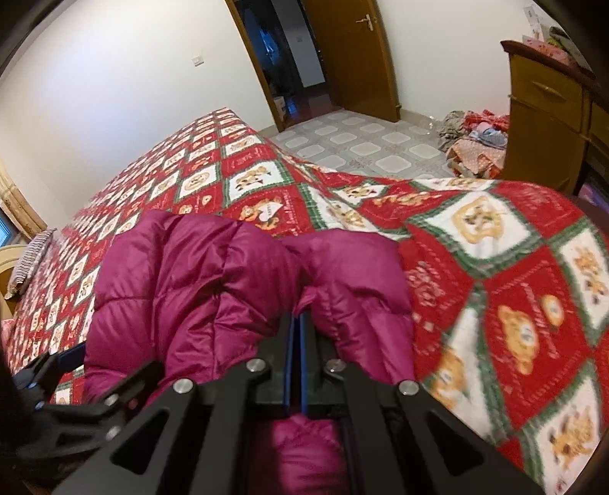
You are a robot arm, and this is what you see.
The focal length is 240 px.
Give me the range from the camera to pixel (216, 186). Report lengths in centimeters. A rough figure will do.
33 centimetres
Which is the more faraway one, pixel (370, 130) or pixel (300, 273)?
pixel (370, 130)
Pixel (365, 113) is less than 90 centimetres from camera, true?
no
How far does the camera sit from pixel (243, 348)? Report lengths in centimeters. A rough figure will do.
10 centimetres
Distance of pixel (433, 113) from the lens? Report lengths in centimeters. A rough figure will do.
137 centimetres
Give the depth of pixel (108, 204) relative to the camera. Report lengths in centimeters. A rough figure will do.
59 centimetres
